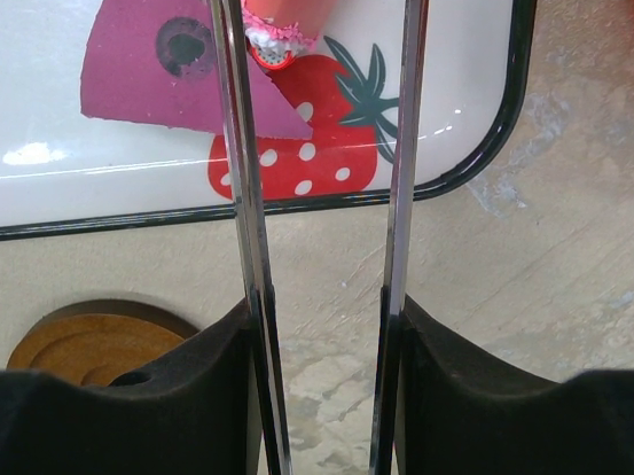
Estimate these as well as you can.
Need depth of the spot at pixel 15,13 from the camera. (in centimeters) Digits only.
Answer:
16.3
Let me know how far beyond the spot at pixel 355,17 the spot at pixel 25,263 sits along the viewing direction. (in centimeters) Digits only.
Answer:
4.1
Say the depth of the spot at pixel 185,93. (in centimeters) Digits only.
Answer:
14.0
